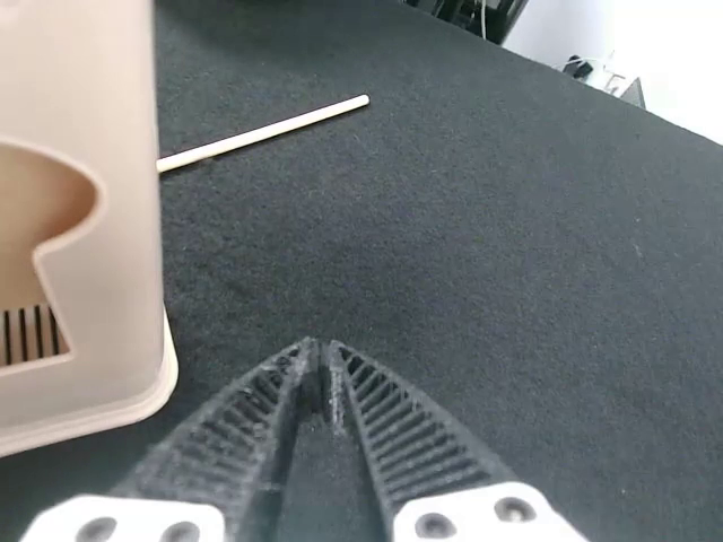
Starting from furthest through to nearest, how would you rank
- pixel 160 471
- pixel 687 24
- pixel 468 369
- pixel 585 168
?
pixel 687 24, pixel 585 168, pixel 468 369, pixel 160 471

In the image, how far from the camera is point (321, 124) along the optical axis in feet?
0.930

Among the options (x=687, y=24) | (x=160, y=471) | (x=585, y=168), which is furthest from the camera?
(x=687, y=24)

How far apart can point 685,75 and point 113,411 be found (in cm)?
121.9

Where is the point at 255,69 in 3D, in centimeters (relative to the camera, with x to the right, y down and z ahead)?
(-5.8, -11.3, 29.9)

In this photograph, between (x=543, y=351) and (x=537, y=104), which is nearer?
(x=543, y=351)

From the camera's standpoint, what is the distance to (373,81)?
32.1cm

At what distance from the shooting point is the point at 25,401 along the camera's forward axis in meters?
0.155

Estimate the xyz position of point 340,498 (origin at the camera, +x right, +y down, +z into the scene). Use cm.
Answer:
(-0.5, 8.0, 17.5)

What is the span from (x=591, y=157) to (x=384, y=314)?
0.199 m

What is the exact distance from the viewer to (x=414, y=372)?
210 mm

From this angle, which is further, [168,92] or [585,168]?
[585,168]

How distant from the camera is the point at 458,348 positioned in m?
0.222

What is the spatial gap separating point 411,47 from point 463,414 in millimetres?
260

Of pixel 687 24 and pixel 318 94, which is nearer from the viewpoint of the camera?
pixel 318 94

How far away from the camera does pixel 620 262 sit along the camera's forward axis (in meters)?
0.279

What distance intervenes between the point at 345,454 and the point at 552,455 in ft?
0.279

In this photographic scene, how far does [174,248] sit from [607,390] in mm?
198

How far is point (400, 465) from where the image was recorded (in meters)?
0.091

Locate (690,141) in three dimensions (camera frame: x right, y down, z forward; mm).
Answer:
(243, -88, 373)

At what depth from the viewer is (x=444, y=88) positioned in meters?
0.337

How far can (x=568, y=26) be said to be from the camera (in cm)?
130.3
